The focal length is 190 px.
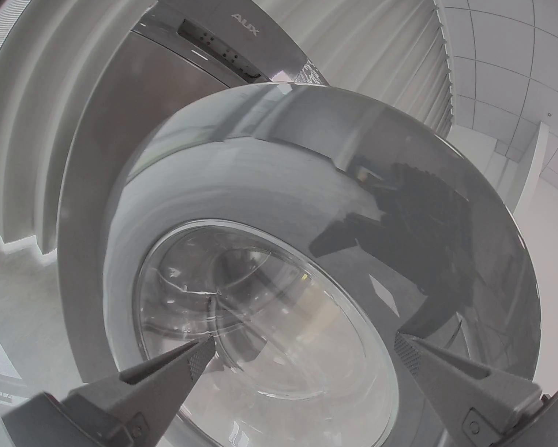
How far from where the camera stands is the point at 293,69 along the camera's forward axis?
23.8 centimetres

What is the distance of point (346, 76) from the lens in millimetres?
822

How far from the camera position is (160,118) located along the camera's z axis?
19.7 centimetres

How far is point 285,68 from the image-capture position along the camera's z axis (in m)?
0.231

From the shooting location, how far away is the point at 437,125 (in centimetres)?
168.4

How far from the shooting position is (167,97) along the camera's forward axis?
0.619ft

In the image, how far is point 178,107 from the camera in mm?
200

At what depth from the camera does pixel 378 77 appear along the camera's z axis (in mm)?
921
